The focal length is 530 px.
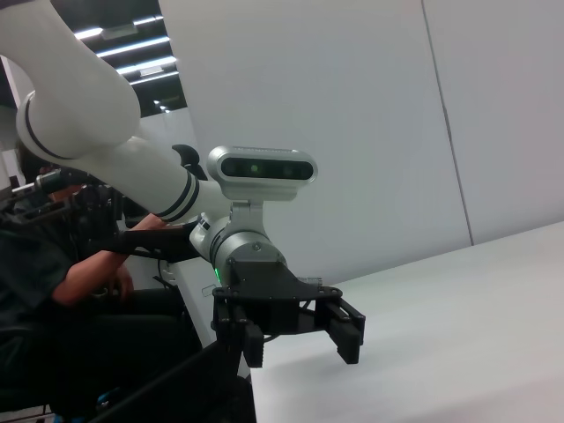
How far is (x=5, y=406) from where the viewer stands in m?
1.578

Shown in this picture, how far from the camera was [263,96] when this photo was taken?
859 millimetres

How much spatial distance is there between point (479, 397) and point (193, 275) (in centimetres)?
135.7

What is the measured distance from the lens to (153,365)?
1.708 metres

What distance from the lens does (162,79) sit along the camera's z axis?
4728mm

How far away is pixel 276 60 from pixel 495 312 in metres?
0.505

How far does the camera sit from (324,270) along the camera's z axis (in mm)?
906

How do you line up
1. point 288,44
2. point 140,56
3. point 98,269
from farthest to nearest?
point 140,56 > point 98,269 > point 288,44

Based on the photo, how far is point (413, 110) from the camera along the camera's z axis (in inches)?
34.65

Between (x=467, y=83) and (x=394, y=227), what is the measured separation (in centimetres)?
26.4

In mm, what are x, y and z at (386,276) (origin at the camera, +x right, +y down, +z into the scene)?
(157, 99, 844)

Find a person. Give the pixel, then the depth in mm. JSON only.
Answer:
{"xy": [54, 291], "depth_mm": 1658}

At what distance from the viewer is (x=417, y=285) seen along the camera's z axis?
759 mm

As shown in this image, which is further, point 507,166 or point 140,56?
point 140,56

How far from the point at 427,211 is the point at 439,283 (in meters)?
0.195

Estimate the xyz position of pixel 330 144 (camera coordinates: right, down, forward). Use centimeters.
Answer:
(7.2, -11.5, 87.8)

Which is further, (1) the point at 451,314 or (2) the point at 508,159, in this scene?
(2) the point at 508,159

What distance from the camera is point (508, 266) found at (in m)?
0.738
